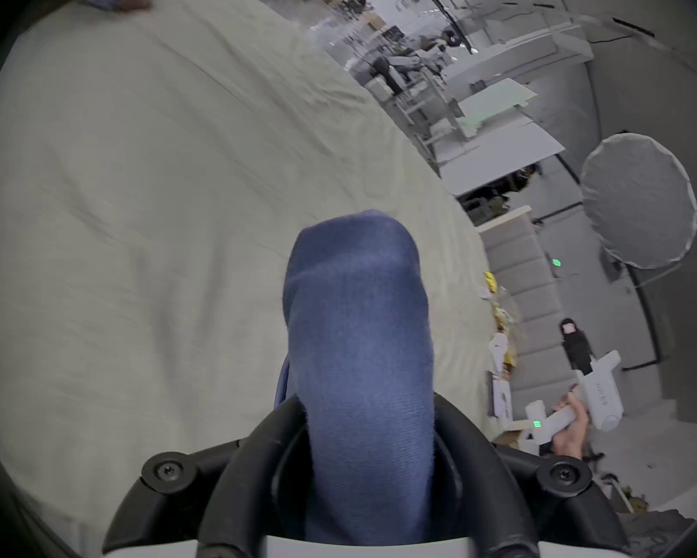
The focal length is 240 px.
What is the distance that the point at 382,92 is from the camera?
259.1cm

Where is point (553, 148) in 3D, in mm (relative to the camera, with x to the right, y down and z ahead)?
(2377, -1541, 1873)

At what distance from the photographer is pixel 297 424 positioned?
0.071 meters

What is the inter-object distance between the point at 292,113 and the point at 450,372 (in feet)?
2.085

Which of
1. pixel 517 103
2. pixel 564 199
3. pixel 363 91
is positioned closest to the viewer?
pixel 363 91

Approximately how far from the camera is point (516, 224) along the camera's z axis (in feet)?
3.876

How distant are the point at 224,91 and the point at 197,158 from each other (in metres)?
0.152

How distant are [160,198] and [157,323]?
11.7 centimetres

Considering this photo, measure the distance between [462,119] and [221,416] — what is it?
4389 mm

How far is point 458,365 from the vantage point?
0.553 metres

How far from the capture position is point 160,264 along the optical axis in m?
0.171

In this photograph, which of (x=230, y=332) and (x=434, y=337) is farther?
(x=434, y=337)

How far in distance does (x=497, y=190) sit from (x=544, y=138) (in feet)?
4.776

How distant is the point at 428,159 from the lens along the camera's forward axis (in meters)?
3.338

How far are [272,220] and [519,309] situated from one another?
48.38 inches

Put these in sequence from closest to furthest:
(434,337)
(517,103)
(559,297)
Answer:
(434,337), (559,297), (517,103)

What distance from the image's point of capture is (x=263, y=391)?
0.683 feet

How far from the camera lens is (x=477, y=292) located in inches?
35.39

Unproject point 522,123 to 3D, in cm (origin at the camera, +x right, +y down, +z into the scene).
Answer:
(251.4, -230.1, 242.9)

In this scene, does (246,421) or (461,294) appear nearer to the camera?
(246,421)

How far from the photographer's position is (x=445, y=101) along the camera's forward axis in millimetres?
2916

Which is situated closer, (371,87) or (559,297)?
(559,297)

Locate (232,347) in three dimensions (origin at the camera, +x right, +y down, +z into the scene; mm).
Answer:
(-106, 62, 202)
